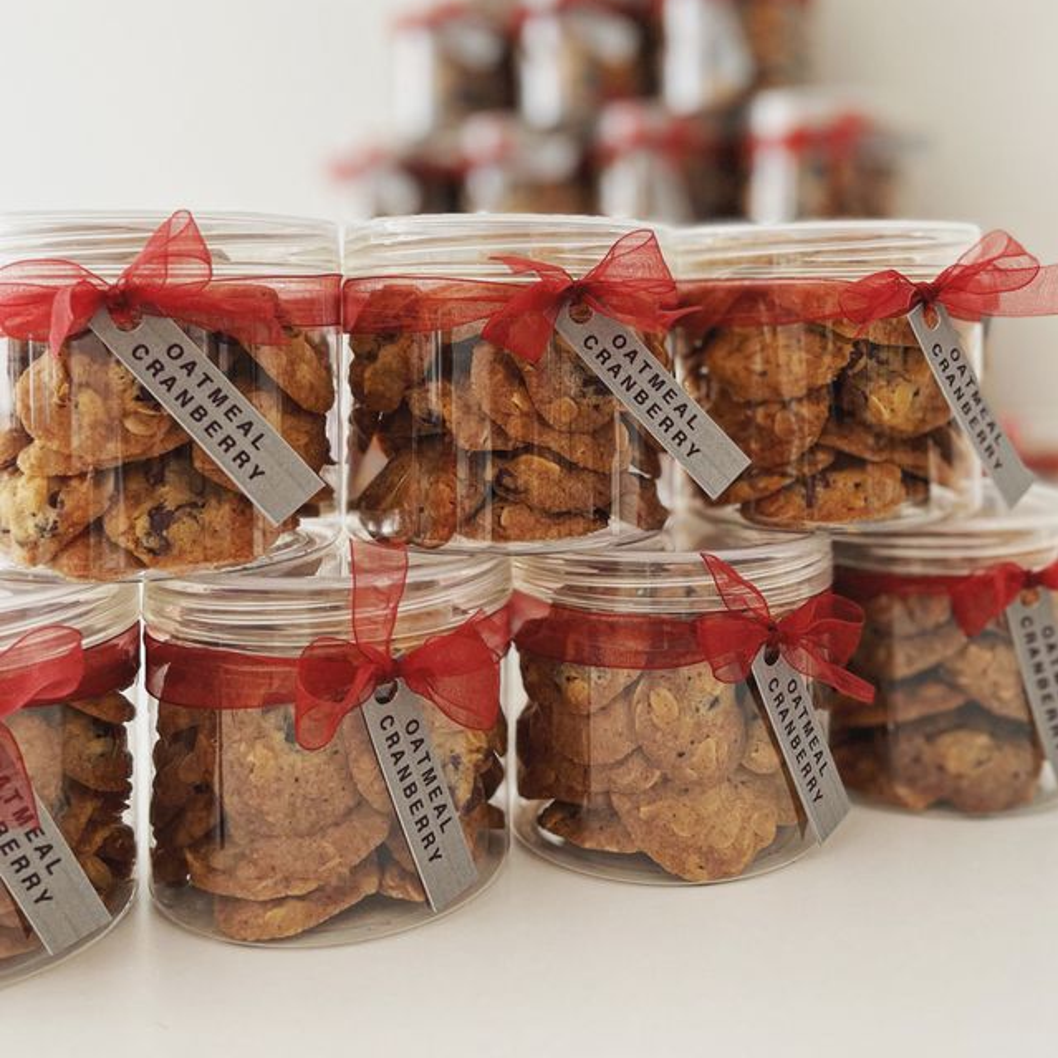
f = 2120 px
- Work out how far the silver gift tag seen at 419,793 is from the camera's viewpoint. In m, please.
- Its depth is about 0.518 m.
- What's the z-distance of the plastic jar lid seen at 317,600 from the camera, in m?
- 0.516 m or so.
- Between the red organza ribbon seen at 343,663 and the silver gift tag seen at 419,793, how far is it, in m?
- Roughly 0.038 m in a straight line.
- Depth to the point at 780,732, please. In m, please.
- The depth is 0.546 m.
- Estimate the distance between the camera and the transparent container seen at 283,792. In m, please.
- Estimated at 0.507 m.
